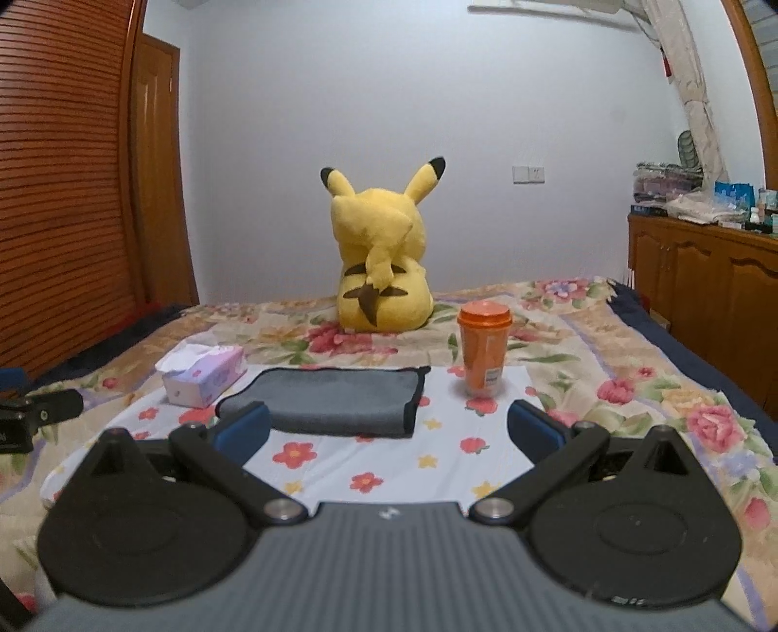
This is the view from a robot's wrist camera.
Give me the range from the camera to the tissue box. Use centimetres.
51.8 cm

Give me the range from the camera to the floral bedspread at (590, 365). Use centimetres.
61.0 cm

Give me the range from the camera to the yellow plush toy. Use centimetres.
79.1 cm

Give me the range from the camera to the orange cup. Use centimetres.
49.0 cm

Hey, how wide's the orange cup, in centimetres?
6.5 cm

Need to know how long the orange cup is before moving on. Use centimetres.
14.5 cm

